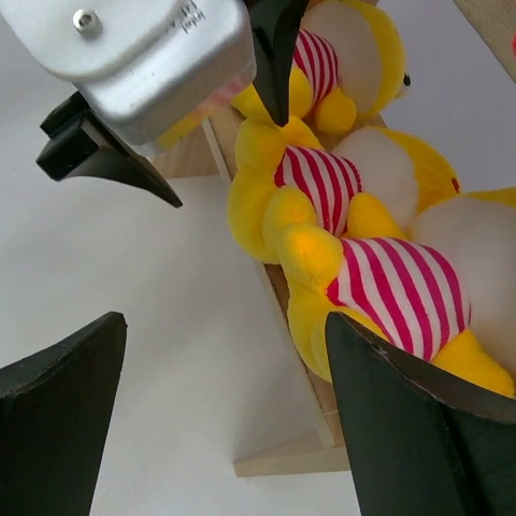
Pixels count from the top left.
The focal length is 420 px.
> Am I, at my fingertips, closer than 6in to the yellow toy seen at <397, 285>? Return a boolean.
true
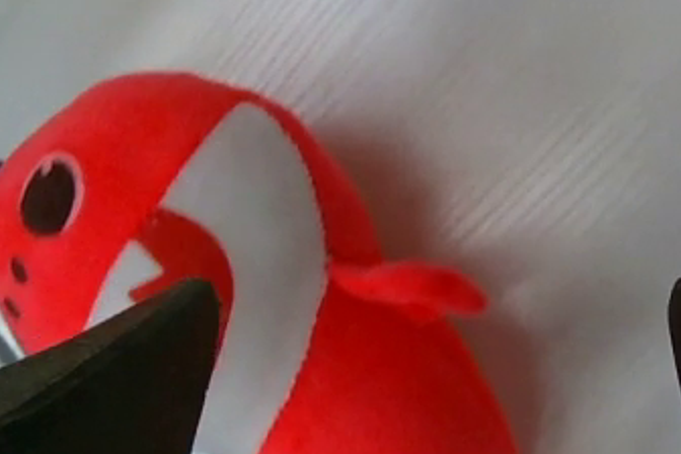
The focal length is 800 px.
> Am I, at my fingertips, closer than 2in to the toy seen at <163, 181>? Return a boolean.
false
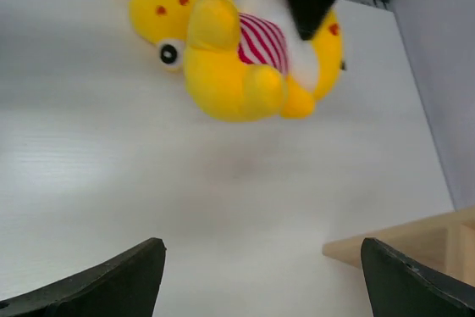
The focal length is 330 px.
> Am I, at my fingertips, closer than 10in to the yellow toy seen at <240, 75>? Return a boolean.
true
